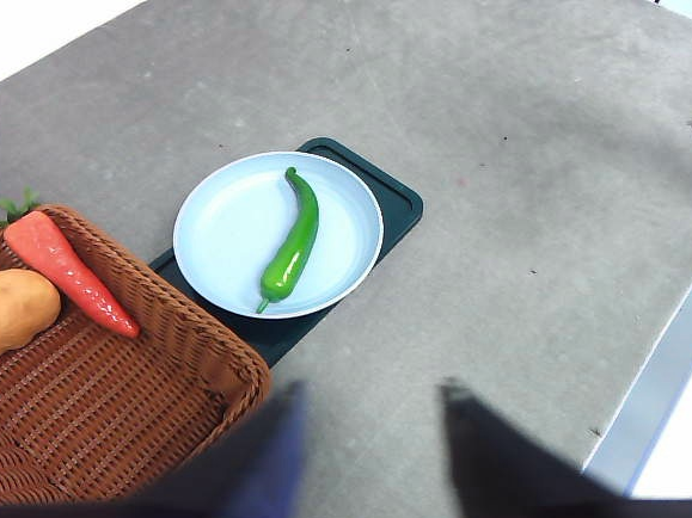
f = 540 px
Which sits closer to the frame's right border: the potato @ (x=20, y=301) or the pepper @ (x=281, y=277)?
The pepper.
Which direction, left or right, must x grow across the image so that the pepper @ (x=281, y=277) gets a larger x than the potato @ (x=20, y=301)?
Right.
Which vertical edge of the picture, right or left, is nearest to the basket @ (x=92, y=411)?
Left.
